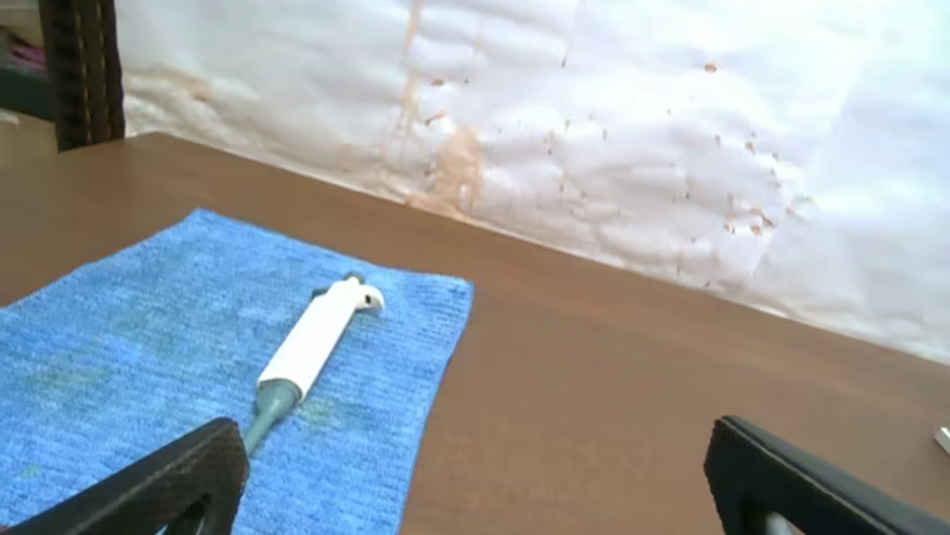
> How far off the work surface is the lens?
252 mm
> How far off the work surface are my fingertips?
175 mm
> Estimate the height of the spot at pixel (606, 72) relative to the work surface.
216 mm
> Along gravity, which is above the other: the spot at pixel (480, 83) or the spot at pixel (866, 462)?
The spot at pixel (480, 83)
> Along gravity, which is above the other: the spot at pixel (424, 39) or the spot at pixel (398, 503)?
The spot at pixel (424, 39)
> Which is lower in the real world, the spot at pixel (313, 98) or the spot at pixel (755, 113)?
The spot at pixel (313, 98)
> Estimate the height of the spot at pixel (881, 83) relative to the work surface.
274 mm
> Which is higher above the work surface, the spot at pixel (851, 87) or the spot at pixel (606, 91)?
The spot at pixel (851, 87)
